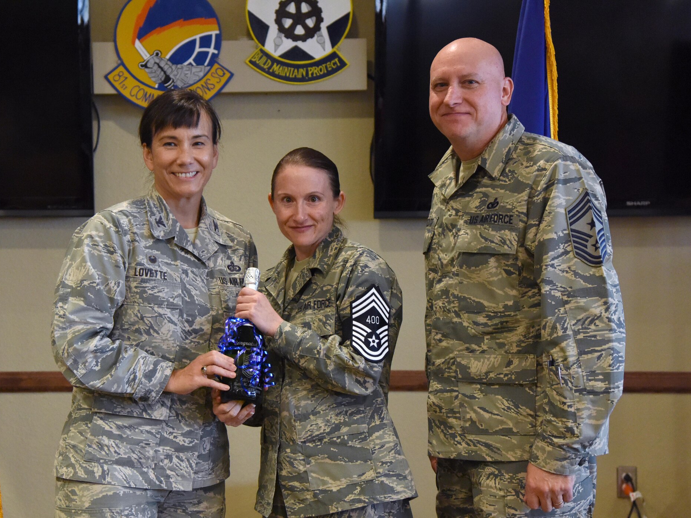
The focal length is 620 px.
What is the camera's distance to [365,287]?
144cm

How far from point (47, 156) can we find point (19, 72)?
36cm

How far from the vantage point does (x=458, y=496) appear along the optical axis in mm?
1555

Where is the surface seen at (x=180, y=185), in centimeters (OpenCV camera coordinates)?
(-40, -18, 150)

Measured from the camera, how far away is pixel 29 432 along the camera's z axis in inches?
108

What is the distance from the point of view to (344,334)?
4.70 ft

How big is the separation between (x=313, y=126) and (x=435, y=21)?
2.16ft

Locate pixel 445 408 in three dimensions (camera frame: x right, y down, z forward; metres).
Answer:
(0.24, 0.36, 1.49)

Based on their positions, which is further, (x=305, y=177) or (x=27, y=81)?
(x=27, y=81)

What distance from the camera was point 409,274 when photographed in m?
2.71

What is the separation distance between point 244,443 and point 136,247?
1.53m

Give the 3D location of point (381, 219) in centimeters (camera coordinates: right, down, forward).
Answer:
(16, -17, 269)

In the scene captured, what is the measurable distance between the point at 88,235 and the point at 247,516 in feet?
5.79

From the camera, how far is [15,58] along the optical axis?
2.59 metres

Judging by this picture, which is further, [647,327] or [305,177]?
[647,327]

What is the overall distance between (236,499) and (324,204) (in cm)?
173

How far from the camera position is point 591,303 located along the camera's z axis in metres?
1.28

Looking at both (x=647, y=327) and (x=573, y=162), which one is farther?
(x=647, y=327)

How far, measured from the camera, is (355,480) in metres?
1.40

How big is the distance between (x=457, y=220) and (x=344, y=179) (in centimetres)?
125

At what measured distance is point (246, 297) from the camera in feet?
4.57
